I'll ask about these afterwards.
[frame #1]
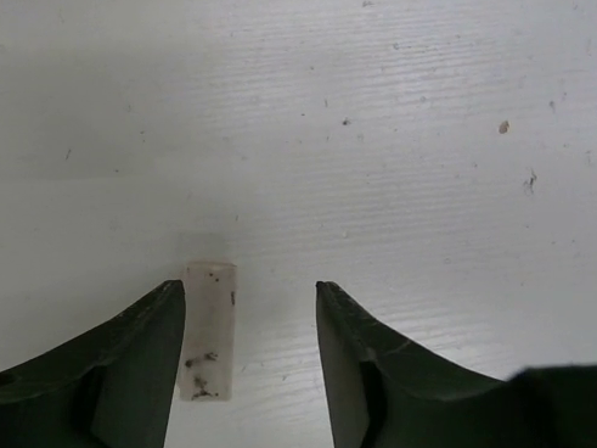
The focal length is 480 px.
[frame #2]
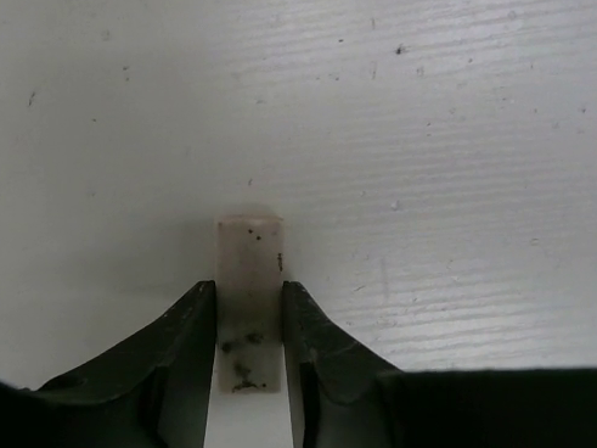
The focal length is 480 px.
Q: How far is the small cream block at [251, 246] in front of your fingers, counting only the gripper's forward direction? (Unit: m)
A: about 0.006 m
